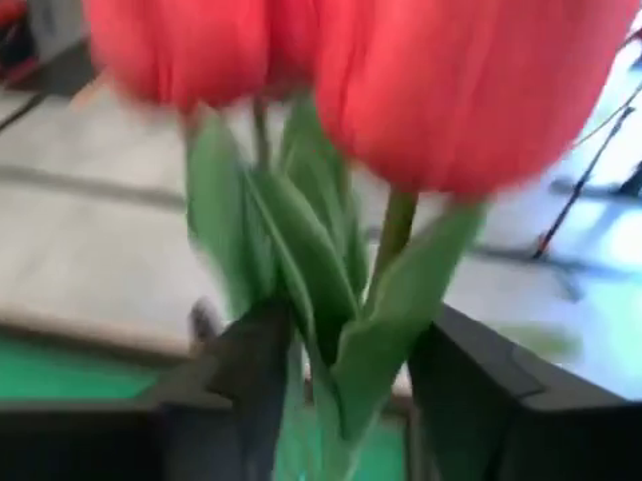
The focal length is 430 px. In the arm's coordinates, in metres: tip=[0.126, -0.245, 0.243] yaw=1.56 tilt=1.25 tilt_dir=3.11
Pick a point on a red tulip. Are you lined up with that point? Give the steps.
Red tulip: pixel (460, 80)
Going straight down, the gripper lands at: (344, 311)
Offset right in the picture ≈ 0.007 m
Offset up in the picture ≈ -0.013 m (measured parallel to the ground, though from here the point appears above the landing spot)
Picture right, in the arm's axes = (cos(yaw), sin(yaw)) = (cos(1.56), sin(1.56)) = (0.011, 1.000)
Picture up, in the arm's axes = (-sin(yaw), cos(yaw)) = (-1.000, 0.011)
Move = offset right · picture right + offset up · picture up = 0.007 · (0.011, 1.000) + (-0.013) · (-1.000, 0.011) = (0.013, 0.007) m
Target = tip + move = (0.126, -0.245) + (0.013, 0.007) = (0.139, -0.238) m
Length of the move = √(0.013² + 0.007²) = 0.015 m
Lined up (within 0.02 m)? 0.015 < 0.02, so yes
